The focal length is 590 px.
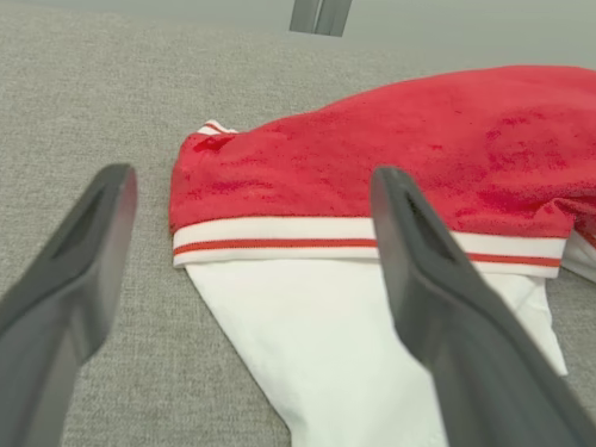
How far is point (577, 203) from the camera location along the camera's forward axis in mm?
254

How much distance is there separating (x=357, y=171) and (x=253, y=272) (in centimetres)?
6.3

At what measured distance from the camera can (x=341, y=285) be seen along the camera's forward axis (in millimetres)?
240

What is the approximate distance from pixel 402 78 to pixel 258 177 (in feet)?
0.671

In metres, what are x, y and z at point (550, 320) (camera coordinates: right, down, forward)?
(0.099, 0.037, 0.246)

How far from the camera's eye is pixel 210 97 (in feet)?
1.092

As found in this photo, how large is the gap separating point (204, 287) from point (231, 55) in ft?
0.702

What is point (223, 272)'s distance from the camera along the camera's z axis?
233 millimetres

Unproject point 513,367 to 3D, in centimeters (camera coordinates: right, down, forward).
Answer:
(2.5, 1.6, 7.2)

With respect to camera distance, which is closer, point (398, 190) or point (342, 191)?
point (398, 190)

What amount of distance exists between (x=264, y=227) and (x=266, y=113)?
0.109 metres

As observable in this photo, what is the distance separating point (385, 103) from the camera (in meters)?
0.266

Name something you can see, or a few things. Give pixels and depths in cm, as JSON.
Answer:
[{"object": "white panel", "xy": [330, 364], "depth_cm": 21.4}]

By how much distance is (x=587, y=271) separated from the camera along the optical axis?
280 millimetres

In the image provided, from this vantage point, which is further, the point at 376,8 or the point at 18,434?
the point at 376,8

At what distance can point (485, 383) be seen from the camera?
0.072 m

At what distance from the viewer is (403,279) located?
0.088 m

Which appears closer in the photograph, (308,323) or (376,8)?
(308,323)
